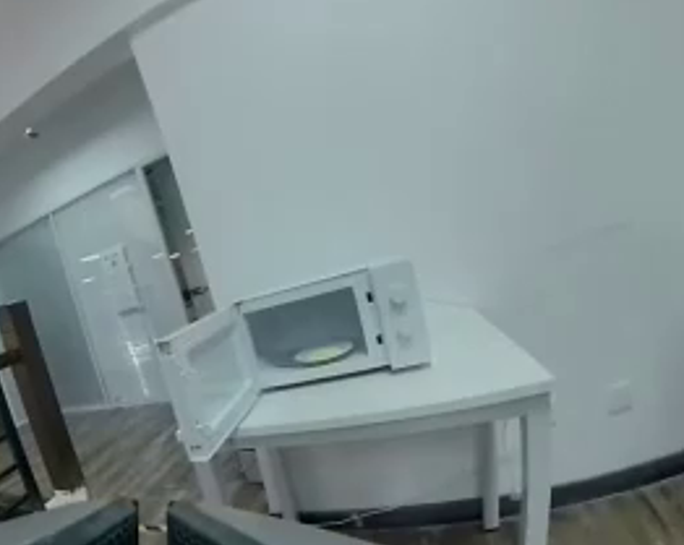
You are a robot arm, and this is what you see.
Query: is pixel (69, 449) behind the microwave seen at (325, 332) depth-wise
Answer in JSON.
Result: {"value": true}
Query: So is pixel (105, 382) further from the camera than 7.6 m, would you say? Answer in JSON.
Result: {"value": false}
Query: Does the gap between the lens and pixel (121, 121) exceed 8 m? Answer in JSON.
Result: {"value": false}
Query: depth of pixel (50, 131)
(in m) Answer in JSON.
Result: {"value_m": 3.08}
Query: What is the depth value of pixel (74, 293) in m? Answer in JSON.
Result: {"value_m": 3.74}
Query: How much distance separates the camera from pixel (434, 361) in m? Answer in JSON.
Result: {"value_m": 1.03}
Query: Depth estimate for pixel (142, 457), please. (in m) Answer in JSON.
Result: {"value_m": 2.52}
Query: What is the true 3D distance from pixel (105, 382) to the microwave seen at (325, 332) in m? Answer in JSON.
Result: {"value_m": 3.92}
